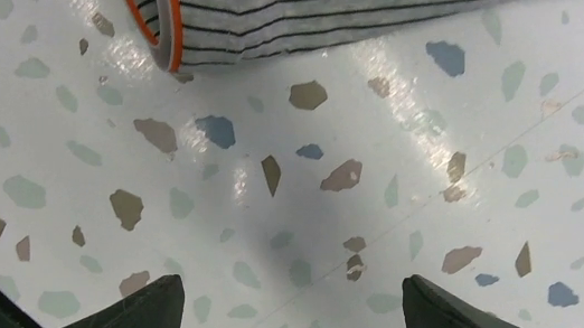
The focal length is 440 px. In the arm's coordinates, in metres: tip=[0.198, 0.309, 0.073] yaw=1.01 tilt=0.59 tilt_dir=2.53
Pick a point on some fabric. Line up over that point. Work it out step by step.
Fabric: at (209, 11)
Going straight down, the gripper lands at: (287, 230)
Offset right in the image ~ -0.027 m
Offset up in the image ~ 0.090 m
Image right, in the arm's axes = (cos(yaw), sin(yaw)) = (cos(1.01), sin(1.01)) = (0.532, 0.847)
Image up, in the arm's axes = (-sin(yaw), cos(yaw)) = (-0.847, 0.532)
Move = offset right * image right + offset up * image up = -0.027 * (0.532, 0.847) + 0.090 * (-0.847, 0.532) = (-0.091, 0.025) m
New position = tip + move = (0.198, 0.309) + (-0.091, 0.025) = (0.107, 0.334) m
Length of the move = sqrt((-0.091)**2 + 0.025**2) = 0.094 m
Lined up before moving (within 0.02 m)? 0.094 >= 0.02, so no
